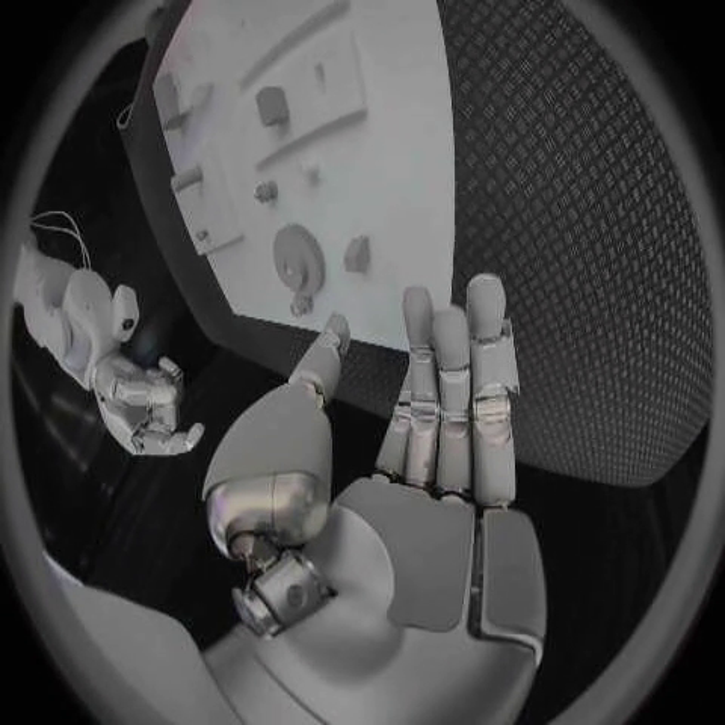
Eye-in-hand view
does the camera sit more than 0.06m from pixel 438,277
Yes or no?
yes

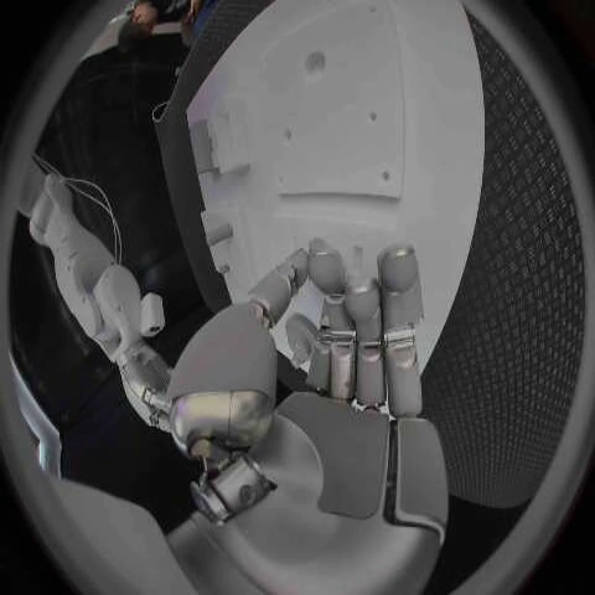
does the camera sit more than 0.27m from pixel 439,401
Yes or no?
no

